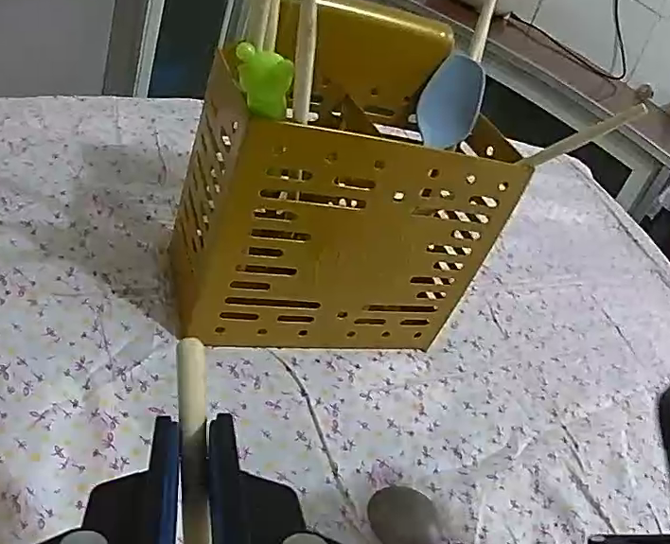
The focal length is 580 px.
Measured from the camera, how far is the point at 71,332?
26.3cm

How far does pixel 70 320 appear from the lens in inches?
10.53

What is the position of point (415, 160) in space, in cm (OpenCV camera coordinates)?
(3.7, -4.8, 25.3)

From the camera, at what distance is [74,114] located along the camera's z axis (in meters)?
0.400

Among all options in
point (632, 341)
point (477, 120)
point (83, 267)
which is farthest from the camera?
point (632, 341)

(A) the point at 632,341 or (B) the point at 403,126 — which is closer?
(B) the point at 403,126

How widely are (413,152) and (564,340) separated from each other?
246 mm

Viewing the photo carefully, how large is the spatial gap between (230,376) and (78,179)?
169 millimetres

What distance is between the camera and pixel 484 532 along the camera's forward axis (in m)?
0.273

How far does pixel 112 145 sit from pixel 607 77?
1489 mm

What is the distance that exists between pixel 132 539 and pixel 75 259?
0.253 meters

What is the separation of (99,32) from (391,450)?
1.167 metres

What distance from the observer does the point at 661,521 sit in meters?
0.324

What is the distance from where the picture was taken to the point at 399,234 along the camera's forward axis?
282 millimetres

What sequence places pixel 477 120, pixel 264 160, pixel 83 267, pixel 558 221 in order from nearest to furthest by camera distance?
pixel 264 160 → pixel 83 267 → pixel 477 120 → pixel 558 221

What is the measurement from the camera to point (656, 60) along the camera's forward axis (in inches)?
56.73

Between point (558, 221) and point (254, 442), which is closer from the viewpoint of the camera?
point (254, 442)

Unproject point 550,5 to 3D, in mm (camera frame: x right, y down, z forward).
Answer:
(678, -772, 1531)

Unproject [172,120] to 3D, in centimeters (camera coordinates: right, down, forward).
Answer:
(-12.4, -12.0, 43.7)

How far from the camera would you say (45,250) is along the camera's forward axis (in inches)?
11.52

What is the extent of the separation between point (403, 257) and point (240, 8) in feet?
4.215

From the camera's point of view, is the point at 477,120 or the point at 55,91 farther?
the point at 55,91

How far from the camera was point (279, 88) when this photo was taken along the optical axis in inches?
8.09
